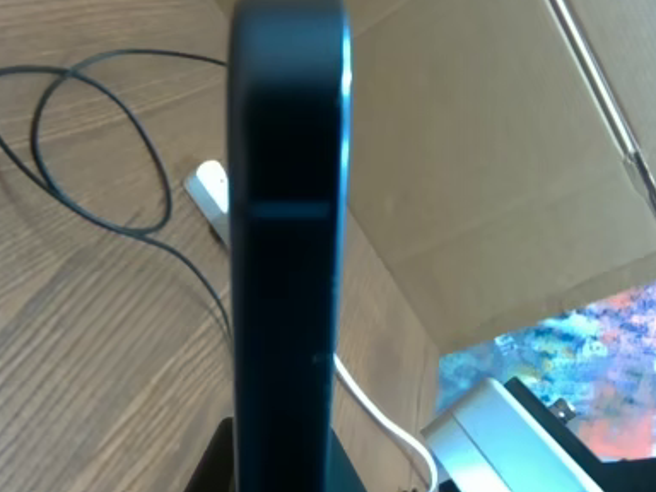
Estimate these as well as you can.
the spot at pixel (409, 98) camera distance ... 93 cm
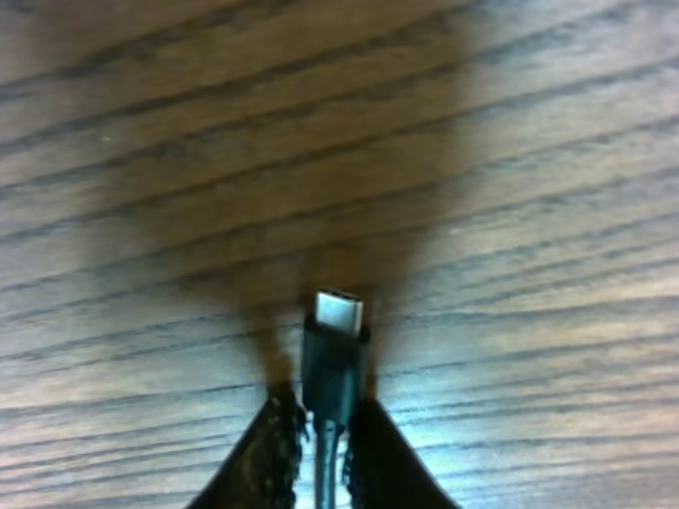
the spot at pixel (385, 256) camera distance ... 8 cm
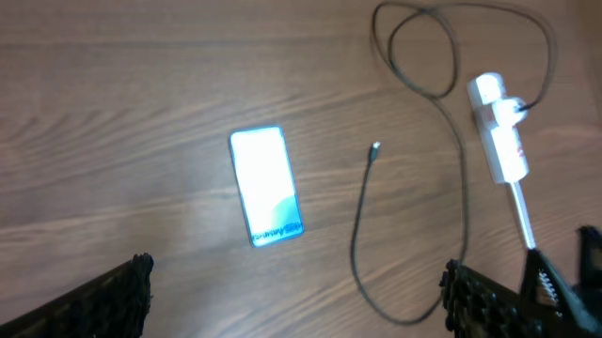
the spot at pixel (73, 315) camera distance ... 7 cm
